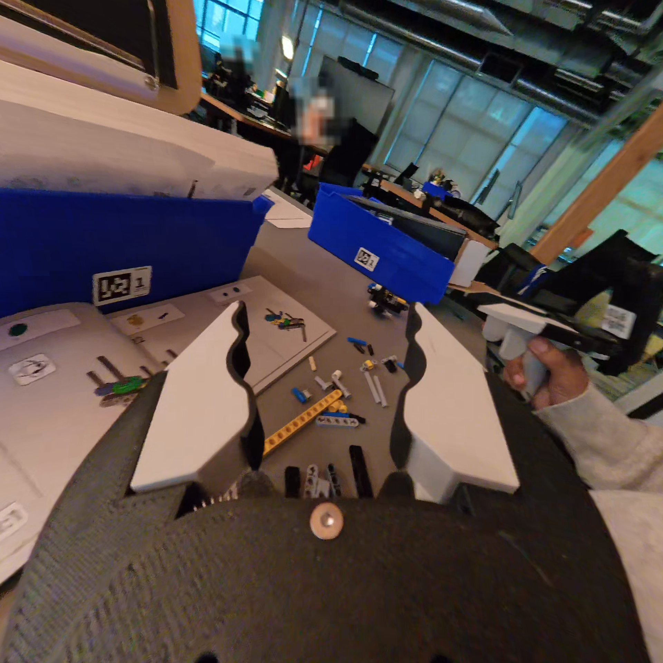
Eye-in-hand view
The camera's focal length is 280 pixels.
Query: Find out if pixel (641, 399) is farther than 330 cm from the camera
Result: no
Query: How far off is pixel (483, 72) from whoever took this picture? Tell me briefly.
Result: 458 cm from the camera.
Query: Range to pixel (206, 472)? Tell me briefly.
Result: Looks like 6 cm.
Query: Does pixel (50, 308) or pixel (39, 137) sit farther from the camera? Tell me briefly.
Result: It's pixel (50, 308).
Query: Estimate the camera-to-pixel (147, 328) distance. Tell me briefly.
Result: It's roughly 22 cm from the lens.
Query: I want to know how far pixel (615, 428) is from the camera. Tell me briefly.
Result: Pixel (615, 428) sits about 30 cm away.
